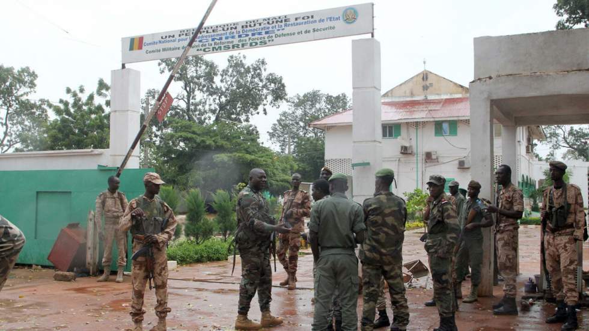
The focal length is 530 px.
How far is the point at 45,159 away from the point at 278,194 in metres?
25.9

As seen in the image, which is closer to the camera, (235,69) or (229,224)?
(229,224)

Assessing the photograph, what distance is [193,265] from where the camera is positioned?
12836mm

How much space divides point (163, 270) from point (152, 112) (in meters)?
5.24

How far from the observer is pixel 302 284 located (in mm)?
9648

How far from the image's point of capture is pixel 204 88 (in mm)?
39656

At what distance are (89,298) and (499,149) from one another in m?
24.9

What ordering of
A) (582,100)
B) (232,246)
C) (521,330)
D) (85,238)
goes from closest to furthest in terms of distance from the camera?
(521,330), (582,100), (85,238), (232,246)

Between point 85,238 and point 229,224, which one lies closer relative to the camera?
point 85,238

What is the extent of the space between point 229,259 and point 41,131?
92.7ft

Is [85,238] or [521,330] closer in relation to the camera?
[521,330]

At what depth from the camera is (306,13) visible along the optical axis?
10.9 m

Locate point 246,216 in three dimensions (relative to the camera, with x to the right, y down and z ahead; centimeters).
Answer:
(-56, 60, 629)

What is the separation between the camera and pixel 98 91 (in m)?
34.0

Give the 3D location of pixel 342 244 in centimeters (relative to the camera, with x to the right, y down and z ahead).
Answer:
(49, 80, 538)

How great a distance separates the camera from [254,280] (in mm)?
6312

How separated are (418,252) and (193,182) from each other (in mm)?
20572

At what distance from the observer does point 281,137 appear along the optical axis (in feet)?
204

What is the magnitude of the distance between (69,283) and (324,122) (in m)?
23.4

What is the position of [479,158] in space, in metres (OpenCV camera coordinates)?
(2.88, -0.11, 8.28)

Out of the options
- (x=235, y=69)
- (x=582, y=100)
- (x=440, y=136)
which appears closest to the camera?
(x=582, y=100)

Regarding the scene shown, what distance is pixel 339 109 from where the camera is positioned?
200 ft

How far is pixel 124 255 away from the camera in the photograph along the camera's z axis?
10.5m
